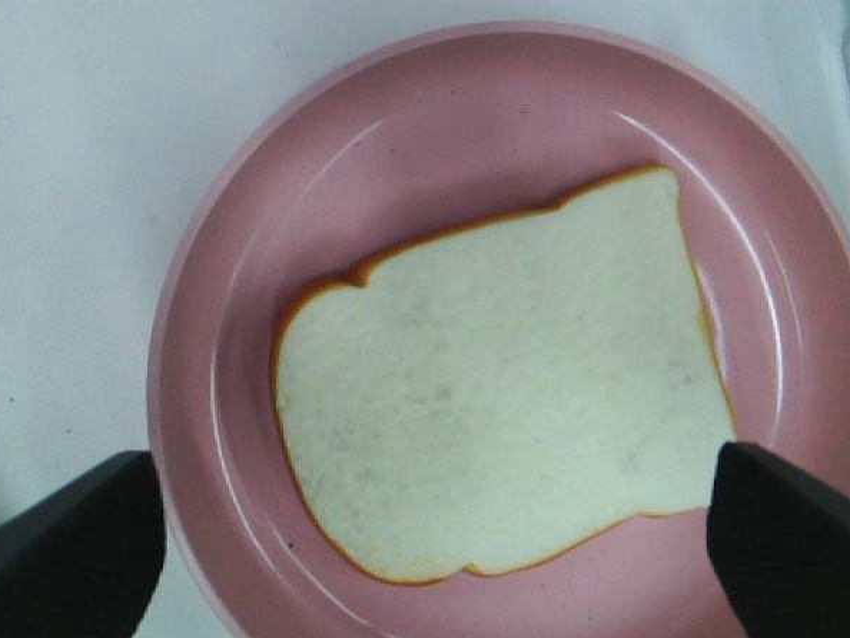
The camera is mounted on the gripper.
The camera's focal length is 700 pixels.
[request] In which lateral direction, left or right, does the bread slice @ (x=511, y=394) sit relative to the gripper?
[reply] right
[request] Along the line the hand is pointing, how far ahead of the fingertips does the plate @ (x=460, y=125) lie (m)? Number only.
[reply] 0.118
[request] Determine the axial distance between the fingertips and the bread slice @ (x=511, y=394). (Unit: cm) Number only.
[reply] 7.7
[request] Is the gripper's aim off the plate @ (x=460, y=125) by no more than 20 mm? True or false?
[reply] False.
